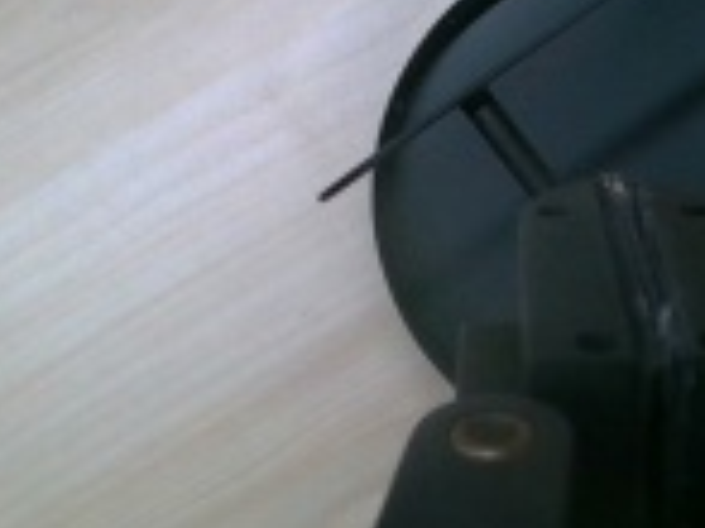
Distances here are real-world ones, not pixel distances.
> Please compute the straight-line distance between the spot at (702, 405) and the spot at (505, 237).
about 252 mm
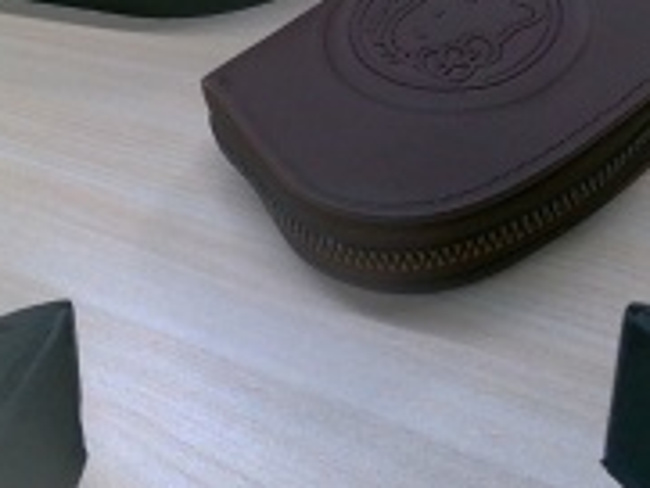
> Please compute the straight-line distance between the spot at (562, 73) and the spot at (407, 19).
about 41 mm
